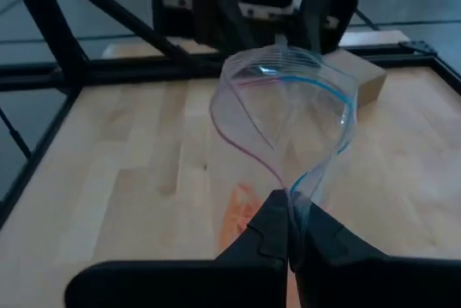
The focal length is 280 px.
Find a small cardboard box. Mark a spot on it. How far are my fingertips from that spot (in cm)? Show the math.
Where the fingertips would meet: pixel (285, 202), depth ~ 10.9 cm
Small cardboard box: pixel (370, 75), depth ~ 47.3 cm
Ahead = object depth - fingertip depth = 47.3 - 10.9 = 36.4 cm
Right of the fingertips ~ 18.1 cm
Down from the fingertips ~ -15.4 cm
Distance = sqrt(ahead**2 + right**2 + down**2) = sqrt(36.4**2 + 18.1**2 + (-15.4)**2) = 43.5 cm
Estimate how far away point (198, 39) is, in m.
0.247
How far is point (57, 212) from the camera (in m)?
0.346
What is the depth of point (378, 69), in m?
0.489
